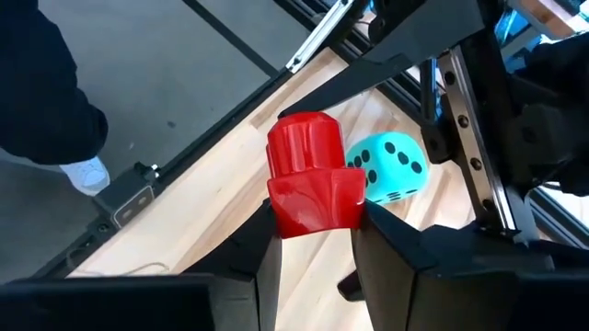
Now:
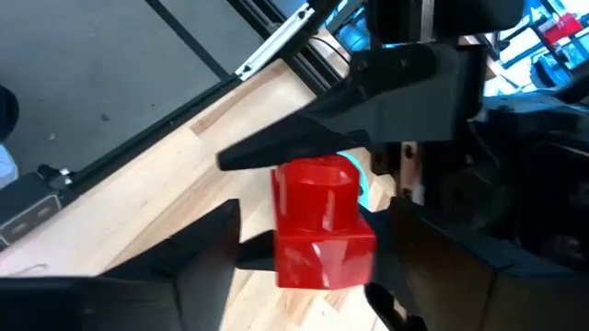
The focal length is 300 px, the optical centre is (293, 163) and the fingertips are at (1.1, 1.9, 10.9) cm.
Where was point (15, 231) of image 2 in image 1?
[125, 216]
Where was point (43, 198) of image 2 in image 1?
[142, 188]
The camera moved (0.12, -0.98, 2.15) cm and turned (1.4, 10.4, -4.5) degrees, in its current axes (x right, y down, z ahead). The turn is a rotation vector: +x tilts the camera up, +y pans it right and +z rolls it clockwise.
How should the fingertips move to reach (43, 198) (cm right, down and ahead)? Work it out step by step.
Same point in image 1: (142, 188)
Lens distortion: small, but the shift is too small to rely on once the turn is undone
Estimated depth ≈ 22.7 cm
Right of the camera ≈ -19.2 cm
Down from the camera ≈ 2.6 cm
Offset = (right, down, depth) - fingertips = (-19.2, 2.6, 22.7) - (1.1, 1.9, 10.9) = (-20.3, 0.7, 11.8) cm
Between the fingers? no
